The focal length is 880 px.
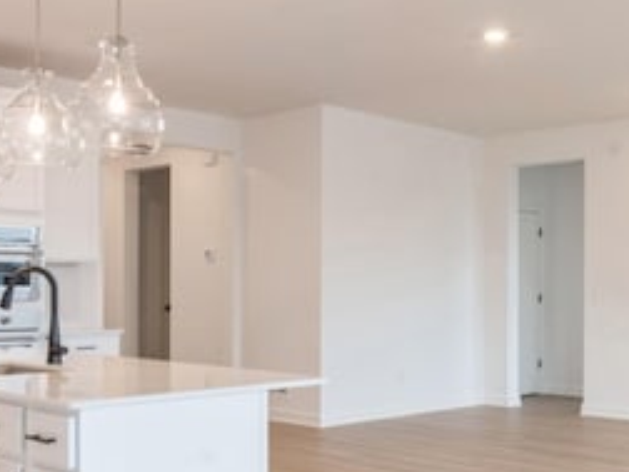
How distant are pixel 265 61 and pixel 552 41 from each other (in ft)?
6.52

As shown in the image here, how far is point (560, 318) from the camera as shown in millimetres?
9735

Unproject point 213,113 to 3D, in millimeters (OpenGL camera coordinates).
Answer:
(-856, 1086, -8320)

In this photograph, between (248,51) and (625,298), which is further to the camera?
(625,298)

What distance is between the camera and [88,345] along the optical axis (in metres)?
6.35

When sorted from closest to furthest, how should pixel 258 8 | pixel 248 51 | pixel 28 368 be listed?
pixel 28 368
pixel 258 8
pixel 248 51

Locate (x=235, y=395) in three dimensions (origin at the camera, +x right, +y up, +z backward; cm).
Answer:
(-24, -52, -294)

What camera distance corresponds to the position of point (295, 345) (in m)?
7.83

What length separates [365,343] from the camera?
7.95m

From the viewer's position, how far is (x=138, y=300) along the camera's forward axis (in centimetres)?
1010

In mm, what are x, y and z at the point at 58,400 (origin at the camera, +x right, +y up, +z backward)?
(-697, -467, -2644)

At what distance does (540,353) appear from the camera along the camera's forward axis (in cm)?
983

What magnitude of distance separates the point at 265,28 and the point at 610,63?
2.36m

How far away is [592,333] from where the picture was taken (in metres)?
7.96

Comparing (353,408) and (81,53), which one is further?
(353,408)

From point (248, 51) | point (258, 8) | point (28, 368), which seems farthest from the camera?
point (248, 51)

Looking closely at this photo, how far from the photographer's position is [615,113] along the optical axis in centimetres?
761

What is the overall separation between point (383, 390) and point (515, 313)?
1.66m

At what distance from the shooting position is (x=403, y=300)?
8.31 metres

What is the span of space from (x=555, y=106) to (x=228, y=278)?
134 inches

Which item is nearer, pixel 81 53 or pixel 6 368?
pixel 6 368

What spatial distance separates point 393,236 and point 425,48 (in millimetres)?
2724

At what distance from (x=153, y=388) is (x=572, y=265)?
25.0 feet
